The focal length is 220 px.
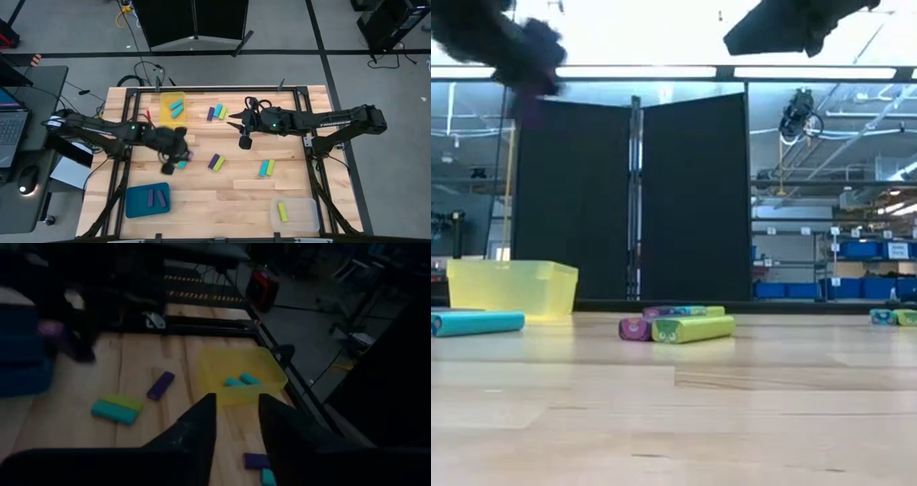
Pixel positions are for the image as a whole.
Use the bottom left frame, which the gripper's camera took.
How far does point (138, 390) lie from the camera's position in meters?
0.45

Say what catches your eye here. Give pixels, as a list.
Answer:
- yellow tray (214, 368)

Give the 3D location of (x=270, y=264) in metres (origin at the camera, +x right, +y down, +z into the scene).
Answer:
(0.978, -1.876, 4.023)

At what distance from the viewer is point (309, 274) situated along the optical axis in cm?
427.1

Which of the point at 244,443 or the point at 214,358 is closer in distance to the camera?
the point at 244,443

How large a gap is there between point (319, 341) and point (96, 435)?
267.7cm

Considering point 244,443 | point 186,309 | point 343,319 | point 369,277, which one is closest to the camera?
point 244,443

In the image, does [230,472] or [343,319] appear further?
[343,319]

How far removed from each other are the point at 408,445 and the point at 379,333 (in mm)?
2021

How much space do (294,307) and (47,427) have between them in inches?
130.75

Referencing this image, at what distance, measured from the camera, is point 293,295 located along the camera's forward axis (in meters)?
3.57

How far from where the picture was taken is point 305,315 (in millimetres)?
3051

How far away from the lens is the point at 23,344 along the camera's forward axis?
0.45 m

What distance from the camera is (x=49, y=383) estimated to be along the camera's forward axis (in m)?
0.40

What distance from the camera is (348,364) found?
90.51 inches

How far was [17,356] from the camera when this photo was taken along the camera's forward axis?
42.4 centimetres

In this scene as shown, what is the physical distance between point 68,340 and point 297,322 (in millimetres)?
2915

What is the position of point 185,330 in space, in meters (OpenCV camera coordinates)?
(-0.092, -0.101, 0.623)
